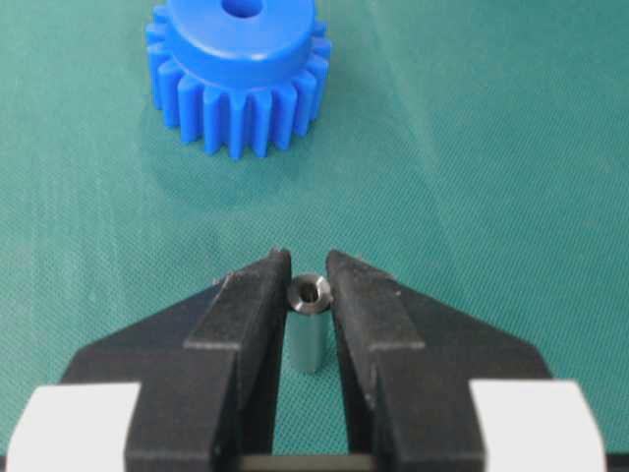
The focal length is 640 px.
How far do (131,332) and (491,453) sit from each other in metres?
0.05

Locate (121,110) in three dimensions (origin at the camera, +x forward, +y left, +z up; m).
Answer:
(0.240, 0.071, 0.050)

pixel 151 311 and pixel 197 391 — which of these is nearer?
pixel 197 391

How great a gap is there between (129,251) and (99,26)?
4.13 inches

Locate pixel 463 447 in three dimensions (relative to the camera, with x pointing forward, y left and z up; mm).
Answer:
(66, -16, -21)

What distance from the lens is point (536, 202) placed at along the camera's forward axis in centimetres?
24.5

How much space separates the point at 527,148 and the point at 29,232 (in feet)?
0.62

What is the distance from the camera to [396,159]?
0.25 m

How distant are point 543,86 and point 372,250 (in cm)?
11.8

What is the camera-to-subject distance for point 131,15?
264mm

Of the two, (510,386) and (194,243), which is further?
(194,243)

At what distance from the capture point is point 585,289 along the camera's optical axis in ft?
0.75

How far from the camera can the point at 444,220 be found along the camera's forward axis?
23.5 cm

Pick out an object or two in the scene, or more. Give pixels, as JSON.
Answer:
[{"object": "shaft", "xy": [308, 324]}]

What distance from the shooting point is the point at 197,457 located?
0.06m

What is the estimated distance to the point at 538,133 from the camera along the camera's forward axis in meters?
0.26

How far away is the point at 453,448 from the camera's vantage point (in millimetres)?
65

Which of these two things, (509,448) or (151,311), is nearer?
(509,448)
